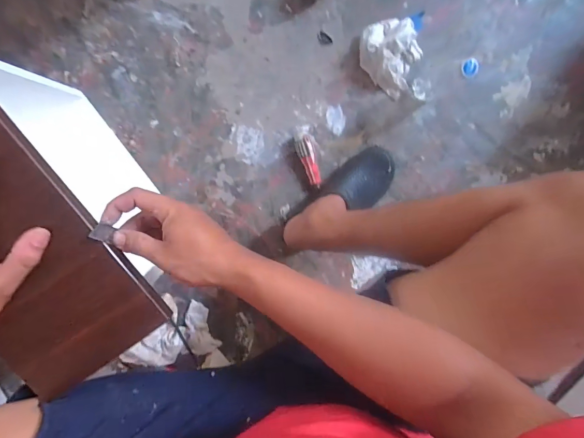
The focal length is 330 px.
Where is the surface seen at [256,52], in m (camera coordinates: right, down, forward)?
(-0.073, -0.339, 0.672)

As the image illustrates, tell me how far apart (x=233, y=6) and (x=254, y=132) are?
0.244m

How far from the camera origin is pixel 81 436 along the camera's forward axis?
1.082 feet

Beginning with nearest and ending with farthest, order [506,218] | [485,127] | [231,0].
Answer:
1. [506,218]
2. [231,0]
3. [485,127]

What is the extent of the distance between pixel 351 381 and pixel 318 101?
555 mm

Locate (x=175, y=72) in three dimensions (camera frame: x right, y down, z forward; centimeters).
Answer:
(-23.6, -29.7, 66.7)

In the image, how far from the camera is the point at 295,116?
70.0cm

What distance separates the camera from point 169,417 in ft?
1.214

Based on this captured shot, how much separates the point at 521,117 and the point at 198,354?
0.897 m

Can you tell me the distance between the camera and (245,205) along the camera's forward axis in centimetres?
72.7

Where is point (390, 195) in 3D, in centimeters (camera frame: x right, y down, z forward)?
(22.1, -5.2, 74.5)

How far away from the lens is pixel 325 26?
2.214 ft

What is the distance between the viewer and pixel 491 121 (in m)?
0.731

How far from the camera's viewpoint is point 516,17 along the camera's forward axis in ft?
2.295

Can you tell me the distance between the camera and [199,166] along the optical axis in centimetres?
70.4

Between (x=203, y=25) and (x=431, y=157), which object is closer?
(x=203, y=25)

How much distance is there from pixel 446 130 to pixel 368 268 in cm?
35.5

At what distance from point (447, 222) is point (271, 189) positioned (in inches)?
16.04

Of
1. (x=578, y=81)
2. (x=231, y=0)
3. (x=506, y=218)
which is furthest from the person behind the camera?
(x=578, y=81)

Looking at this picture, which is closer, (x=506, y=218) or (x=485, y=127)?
(x=506, y=218)

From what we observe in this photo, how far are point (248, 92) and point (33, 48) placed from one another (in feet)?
1.369

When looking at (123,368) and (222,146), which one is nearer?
(222,146)

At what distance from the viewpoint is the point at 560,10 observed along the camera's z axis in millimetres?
710
